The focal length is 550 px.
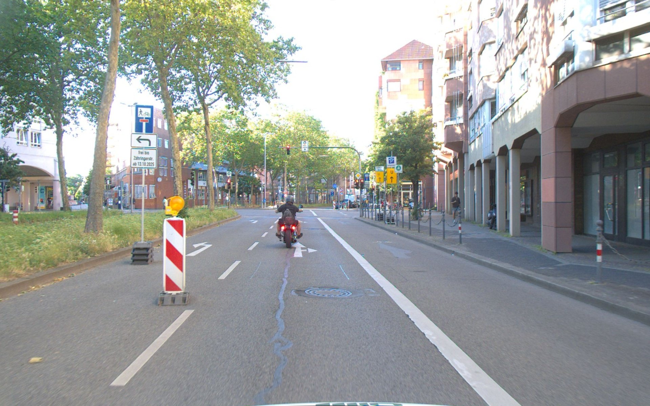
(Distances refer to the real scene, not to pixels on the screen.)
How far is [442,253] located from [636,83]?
752 cm

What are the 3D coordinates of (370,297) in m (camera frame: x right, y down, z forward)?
(0.65, 1.49, 8.77)

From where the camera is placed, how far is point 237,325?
6857mm

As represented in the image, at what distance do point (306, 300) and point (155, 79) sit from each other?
67.0ft

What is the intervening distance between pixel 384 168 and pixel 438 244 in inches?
741

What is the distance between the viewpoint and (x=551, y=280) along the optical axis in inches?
421

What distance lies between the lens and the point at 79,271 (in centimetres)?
1117

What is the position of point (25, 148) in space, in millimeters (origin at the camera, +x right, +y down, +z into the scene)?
(-35660, -5688, 64043)

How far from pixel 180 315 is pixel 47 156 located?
69.1 m

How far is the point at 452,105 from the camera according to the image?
38614 mm

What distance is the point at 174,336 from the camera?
6.26m

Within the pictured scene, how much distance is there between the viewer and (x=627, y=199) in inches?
654

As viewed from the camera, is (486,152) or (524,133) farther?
(486,152)

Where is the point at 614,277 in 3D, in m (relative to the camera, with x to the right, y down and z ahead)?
(5.27, 1.37, 10.14)

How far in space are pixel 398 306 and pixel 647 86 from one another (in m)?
6.80

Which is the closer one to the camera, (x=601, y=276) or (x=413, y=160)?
(x=601, y=276)

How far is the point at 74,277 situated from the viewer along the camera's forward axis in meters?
10.7

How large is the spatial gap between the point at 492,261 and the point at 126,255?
9.28m

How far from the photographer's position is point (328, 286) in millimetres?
10029

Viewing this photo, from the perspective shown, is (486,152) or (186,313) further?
(486,152)

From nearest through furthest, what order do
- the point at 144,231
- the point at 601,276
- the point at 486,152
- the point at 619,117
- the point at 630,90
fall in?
1. the point at 601,276
2. the point at 630,90
3. the point at 619,117
4. the point at 144,231
5. the point at 486,152

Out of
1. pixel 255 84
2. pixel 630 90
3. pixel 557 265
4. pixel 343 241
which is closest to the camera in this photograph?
pixel 630 90

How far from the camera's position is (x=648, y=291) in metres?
8.67
